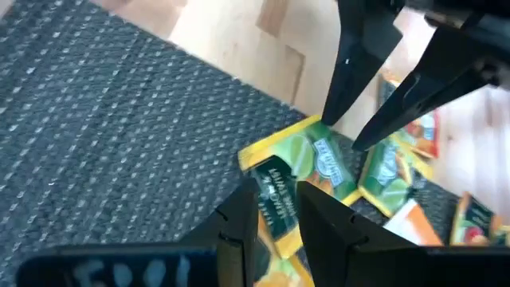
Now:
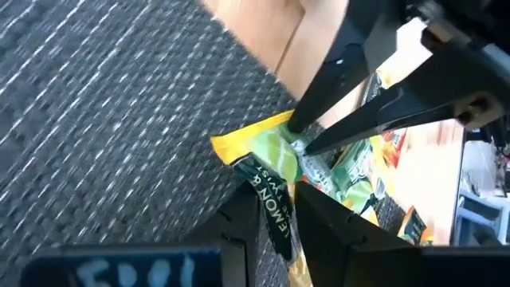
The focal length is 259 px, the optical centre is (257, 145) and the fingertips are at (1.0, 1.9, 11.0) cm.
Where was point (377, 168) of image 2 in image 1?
[407, 162]
